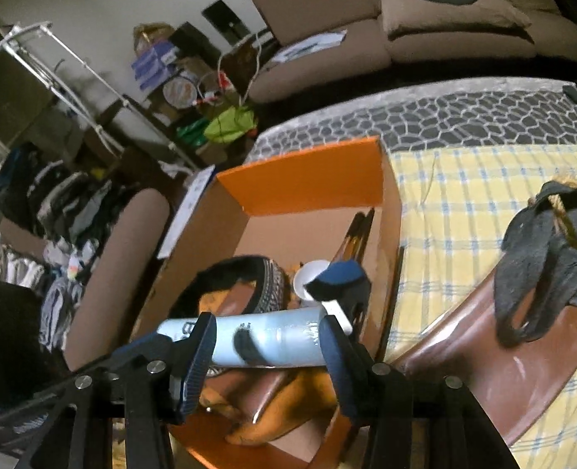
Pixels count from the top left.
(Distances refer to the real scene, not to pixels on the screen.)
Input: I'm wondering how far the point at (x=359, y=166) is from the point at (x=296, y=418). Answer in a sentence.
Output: The distance is about 24.5 cm.
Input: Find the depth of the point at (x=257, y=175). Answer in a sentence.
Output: The point at (x=257, y=175) sits about 32.1 cm away.
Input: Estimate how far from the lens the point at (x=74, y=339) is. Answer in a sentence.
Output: The depth is 54.3 cm.
